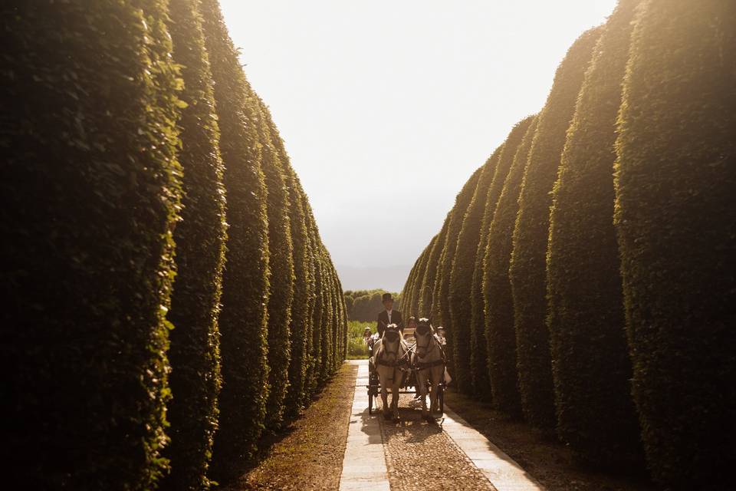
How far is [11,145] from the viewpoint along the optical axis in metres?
2.91

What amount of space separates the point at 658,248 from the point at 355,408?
10.7m

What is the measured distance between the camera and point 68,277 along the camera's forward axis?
3.02 meters

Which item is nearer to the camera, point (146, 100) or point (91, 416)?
point (91, 416)

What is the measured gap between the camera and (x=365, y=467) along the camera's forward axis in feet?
25.6

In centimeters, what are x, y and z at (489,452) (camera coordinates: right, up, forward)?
(206, -350, 878)

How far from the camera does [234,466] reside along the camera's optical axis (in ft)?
26.0

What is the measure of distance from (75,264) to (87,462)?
1.18 m

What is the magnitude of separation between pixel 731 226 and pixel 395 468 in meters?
5.43

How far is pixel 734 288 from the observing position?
512cm

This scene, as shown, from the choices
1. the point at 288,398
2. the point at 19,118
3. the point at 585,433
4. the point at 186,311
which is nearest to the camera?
the point at 19,118

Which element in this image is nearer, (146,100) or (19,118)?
(19,118)

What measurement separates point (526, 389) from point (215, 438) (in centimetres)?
622

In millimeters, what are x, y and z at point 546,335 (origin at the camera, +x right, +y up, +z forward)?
(3517, -1777, 10227)

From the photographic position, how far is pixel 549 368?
10086 mm

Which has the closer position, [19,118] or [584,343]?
[19,118]

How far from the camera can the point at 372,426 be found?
11492mm

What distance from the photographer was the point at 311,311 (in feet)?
50.8

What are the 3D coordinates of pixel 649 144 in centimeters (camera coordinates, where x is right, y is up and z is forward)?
(326, 116, 599)

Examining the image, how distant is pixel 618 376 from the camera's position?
292 inches

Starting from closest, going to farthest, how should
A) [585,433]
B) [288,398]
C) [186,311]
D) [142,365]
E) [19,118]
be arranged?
[19,118], [142,365], [186,311], [585,433], [288,398]

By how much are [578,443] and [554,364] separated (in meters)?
1.23

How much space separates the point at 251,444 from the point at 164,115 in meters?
5.60
